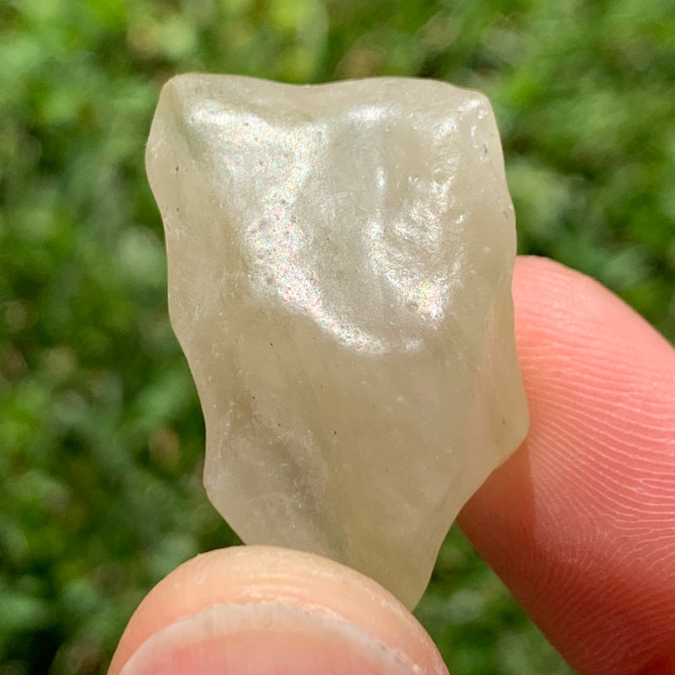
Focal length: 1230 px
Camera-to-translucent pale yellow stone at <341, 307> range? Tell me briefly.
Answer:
2.5 in, roughly.
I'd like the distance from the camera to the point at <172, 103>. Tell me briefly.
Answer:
Close to 2.6 in.
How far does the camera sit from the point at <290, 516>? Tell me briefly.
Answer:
2.6 in from the camera.
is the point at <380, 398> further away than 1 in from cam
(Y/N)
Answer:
Y
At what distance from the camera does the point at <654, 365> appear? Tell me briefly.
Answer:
About 2.9 in.
